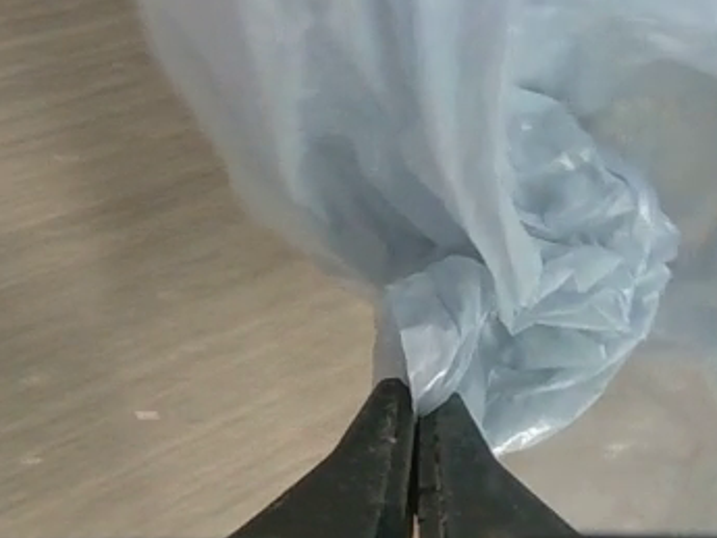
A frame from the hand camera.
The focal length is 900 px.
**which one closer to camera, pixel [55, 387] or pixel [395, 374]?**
pixel [395, 374]

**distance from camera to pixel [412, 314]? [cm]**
14.1 centimeters

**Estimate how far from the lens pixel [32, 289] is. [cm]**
25.9 centimeters

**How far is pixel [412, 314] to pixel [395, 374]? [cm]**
1.0 centimeters

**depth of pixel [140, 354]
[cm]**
27.3 centimeters

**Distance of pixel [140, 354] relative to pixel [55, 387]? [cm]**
2.6 centimeters

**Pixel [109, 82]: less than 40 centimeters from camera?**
yes

